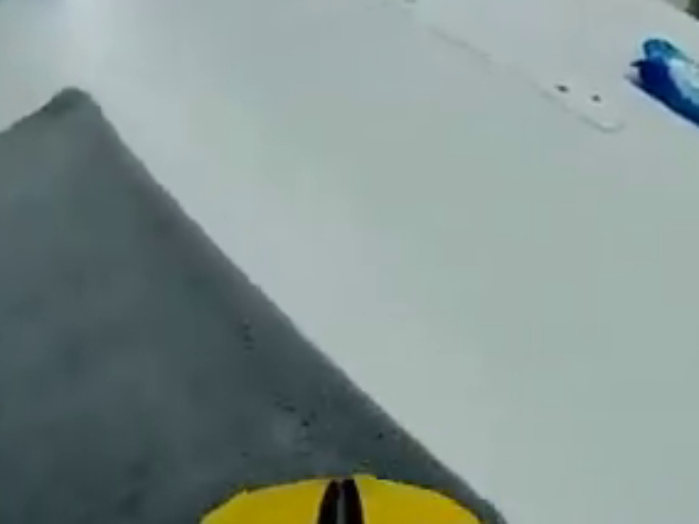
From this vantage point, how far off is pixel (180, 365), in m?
0.206 meters
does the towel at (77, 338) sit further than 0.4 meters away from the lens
no
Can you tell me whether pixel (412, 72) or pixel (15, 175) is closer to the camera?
pixel (15, 175)
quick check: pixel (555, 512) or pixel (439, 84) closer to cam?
pixel (555, 512)
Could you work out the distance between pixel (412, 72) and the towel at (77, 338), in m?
0.311 meters
